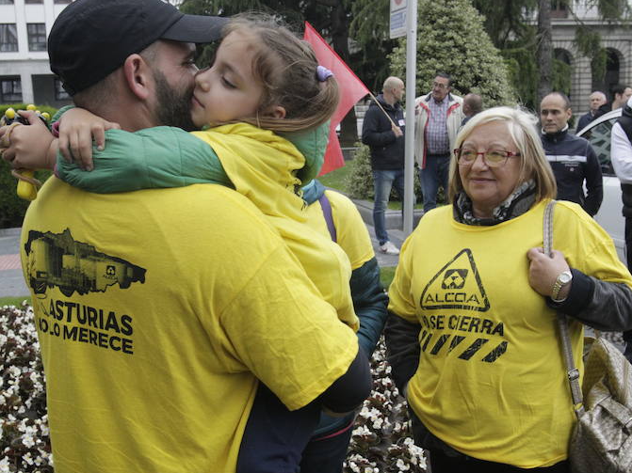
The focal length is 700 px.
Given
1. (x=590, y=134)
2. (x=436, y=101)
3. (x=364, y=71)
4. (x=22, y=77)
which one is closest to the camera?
(x=590, y=134)

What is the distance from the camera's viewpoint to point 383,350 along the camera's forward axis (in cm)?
545

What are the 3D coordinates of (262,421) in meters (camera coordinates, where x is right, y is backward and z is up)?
(-0.10, -1.34, -0.36)

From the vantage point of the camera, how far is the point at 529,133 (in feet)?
8.03

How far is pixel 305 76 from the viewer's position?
1469 mm

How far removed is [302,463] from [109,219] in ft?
3.48

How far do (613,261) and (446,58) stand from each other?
38.3 ft

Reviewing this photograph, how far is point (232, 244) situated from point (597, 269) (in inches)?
61.0

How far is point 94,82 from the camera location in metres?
1.39

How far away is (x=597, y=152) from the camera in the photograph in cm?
690

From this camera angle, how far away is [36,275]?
1.40 metres

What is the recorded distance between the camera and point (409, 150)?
6.03 meters

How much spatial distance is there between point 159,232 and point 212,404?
340 mm

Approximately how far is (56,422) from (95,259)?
39cm

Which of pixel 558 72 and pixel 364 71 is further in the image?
pixel 364 71

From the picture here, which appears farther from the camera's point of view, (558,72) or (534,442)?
(558,72)

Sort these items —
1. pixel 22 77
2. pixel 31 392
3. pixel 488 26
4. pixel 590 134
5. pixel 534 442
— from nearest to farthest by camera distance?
pixel 534 442 → pixel 31 392 → pixel 590 134 → pixel 488 26 → pixel 22 77

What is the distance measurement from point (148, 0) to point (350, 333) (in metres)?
0.78

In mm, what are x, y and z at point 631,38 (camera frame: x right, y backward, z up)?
(20160, -44966, 12691)

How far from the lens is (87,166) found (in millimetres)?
1230

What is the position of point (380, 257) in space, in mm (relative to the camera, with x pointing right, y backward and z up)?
(837, -9143, -271)

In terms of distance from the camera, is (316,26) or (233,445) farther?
(316,26)

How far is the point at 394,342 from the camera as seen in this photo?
263 centimetres
